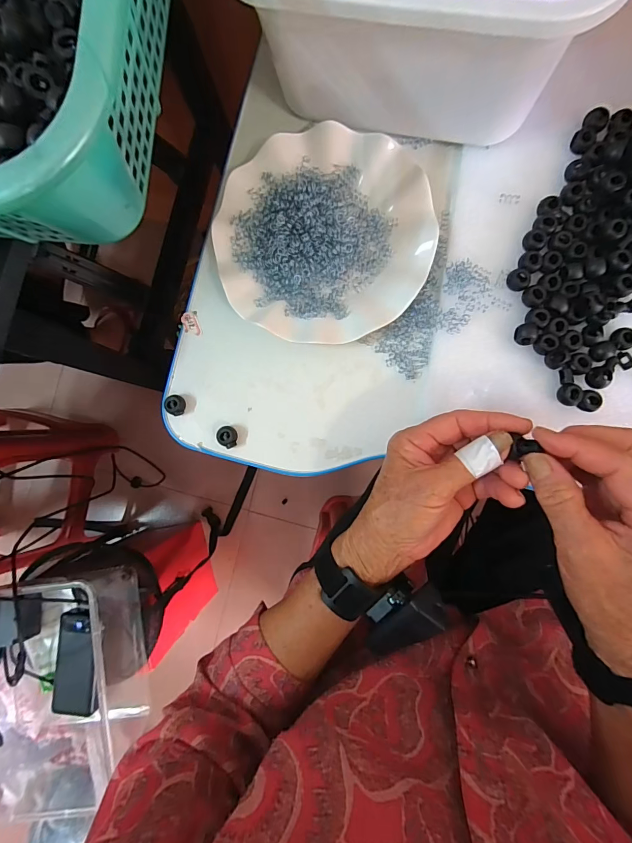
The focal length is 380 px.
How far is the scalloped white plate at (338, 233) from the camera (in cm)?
32.7
